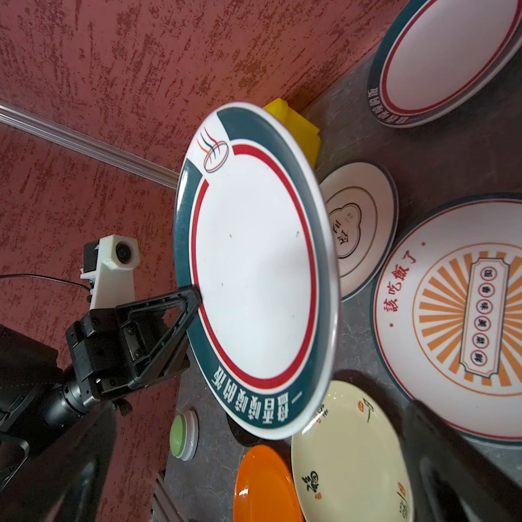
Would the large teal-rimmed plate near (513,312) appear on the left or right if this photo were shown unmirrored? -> right
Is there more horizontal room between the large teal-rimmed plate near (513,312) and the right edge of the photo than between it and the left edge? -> no
